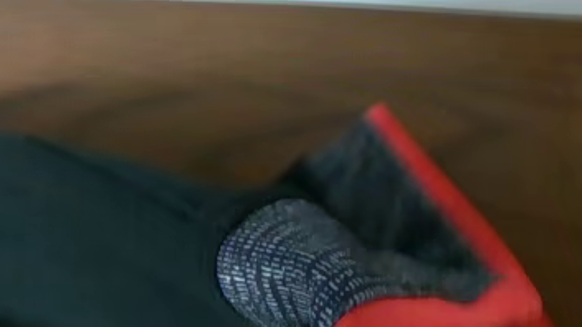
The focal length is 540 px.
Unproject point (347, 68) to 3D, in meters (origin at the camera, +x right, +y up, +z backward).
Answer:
(0.033, 0.055, -0.309)

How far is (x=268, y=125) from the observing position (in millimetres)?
318

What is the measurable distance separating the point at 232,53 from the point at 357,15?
81 millimetres

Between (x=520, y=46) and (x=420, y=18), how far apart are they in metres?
0.06

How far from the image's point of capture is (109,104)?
0.36 meters

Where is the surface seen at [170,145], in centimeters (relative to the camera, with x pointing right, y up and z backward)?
(-7.4, 1.1, -33.8)

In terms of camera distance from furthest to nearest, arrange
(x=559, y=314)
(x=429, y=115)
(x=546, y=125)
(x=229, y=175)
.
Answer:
(x=229, y=175) > (x=429, y=115) > (x=546, y=125) > (x=559, y=314)

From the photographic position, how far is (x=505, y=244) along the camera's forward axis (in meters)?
0.26

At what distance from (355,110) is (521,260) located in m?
0.12

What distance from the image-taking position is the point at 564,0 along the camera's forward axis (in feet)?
0.86

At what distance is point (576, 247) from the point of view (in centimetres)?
24.5

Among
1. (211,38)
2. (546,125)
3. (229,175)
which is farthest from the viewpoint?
(211,38)

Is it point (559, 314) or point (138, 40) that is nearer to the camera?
point (559, 314)

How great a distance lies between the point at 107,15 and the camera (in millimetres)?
381

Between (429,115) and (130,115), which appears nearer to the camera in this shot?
(429,115)

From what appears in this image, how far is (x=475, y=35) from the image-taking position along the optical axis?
287mm

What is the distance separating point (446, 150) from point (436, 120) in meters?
0.02

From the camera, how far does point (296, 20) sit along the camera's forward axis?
0.33m

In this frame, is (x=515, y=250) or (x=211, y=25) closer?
(x=515, y=250)

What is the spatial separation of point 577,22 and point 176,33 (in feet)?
0.79

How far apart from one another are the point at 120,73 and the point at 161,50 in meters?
0.03

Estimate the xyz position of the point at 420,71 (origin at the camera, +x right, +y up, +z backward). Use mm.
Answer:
(72, 51, -294)

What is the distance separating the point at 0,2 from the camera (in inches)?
16.57
